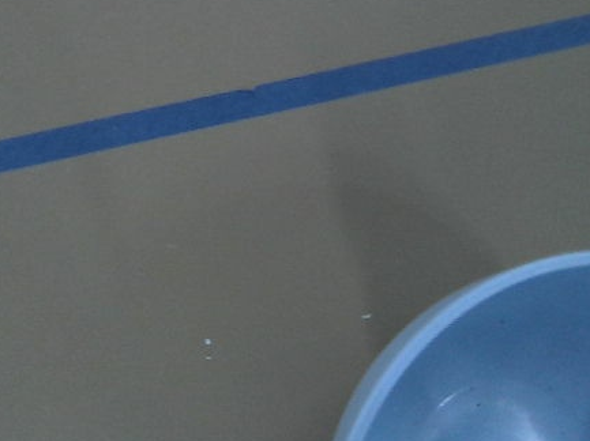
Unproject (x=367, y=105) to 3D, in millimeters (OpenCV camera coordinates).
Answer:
(24, -38, 206)

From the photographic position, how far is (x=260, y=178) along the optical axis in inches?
7.94

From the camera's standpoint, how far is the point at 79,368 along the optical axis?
0.197 meters

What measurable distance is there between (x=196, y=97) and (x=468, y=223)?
9.8cm

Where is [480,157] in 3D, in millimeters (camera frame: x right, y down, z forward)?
(61, -21, 211)

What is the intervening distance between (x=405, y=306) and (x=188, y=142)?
88 mm

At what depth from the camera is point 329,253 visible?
205 mm

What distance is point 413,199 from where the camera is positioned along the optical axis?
20.8cm

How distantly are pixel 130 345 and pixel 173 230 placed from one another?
0.125 ft

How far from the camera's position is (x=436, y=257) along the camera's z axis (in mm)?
210

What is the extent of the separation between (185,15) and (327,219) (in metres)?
0.080

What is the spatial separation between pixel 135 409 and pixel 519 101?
0.524 ft

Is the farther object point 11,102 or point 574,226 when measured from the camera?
point 574,226

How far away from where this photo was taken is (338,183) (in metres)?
0.205

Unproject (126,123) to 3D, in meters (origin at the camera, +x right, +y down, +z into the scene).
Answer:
(-0.053, -0.031, 0.196)

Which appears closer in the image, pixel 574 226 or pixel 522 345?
pixel 522 345

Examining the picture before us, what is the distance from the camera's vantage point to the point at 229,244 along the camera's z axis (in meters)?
0.201

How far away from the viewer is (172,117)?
0.198 meters

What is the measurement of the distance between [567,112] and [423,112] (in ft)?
0.162

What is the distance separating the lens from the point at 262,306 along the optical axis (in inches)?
7.99
